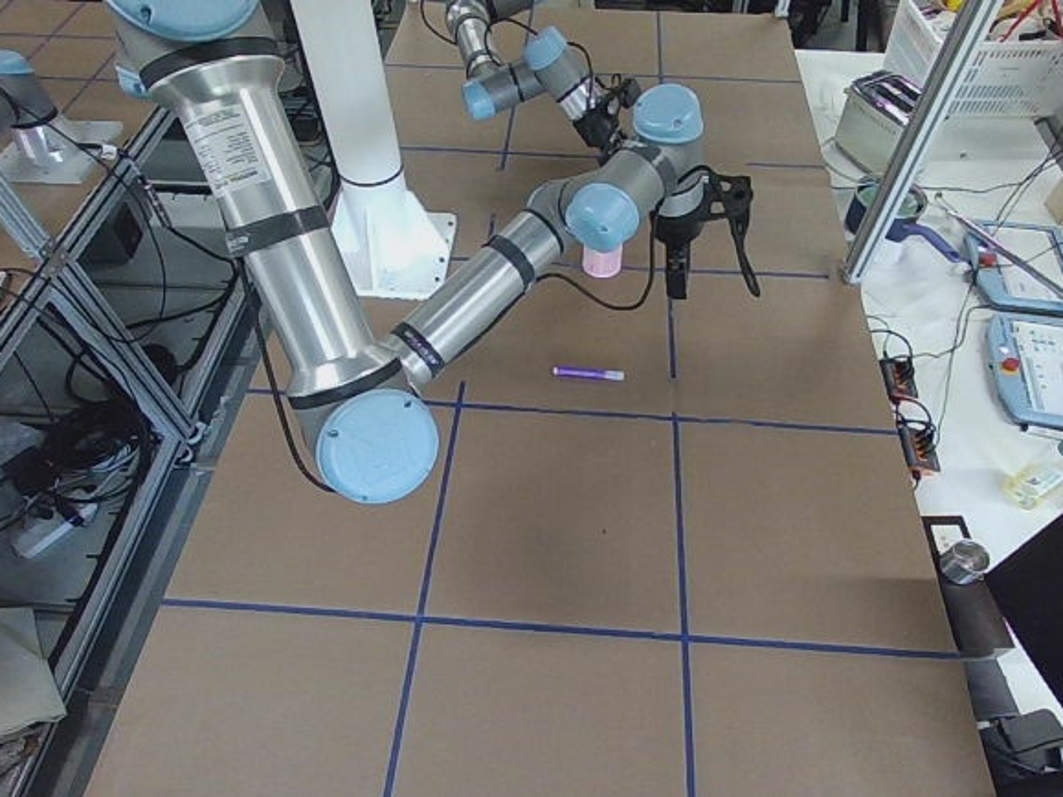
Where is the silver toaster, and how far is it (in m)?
(878, 107), 1.740 m
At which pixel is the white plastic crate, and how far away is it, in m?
(1032, 56), 1.845 m
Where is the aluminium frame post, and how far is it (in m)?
(924, 136), 1.153 m
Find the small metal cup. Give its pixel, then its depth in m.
(964, 562), 1.089 m
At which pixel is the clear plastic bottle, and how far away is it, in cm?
(1025, 489), 122.3 cm
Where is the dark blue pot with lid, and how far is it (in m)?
(906, 224), 1.628 m
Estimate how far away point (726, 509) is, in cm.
113.4
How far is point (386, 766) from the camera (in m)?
0.910
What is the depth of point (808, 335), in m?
1.356
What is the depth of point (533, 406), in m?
1.253
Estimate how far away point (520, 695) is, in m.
0.960
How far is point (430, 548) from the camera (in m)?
1.090
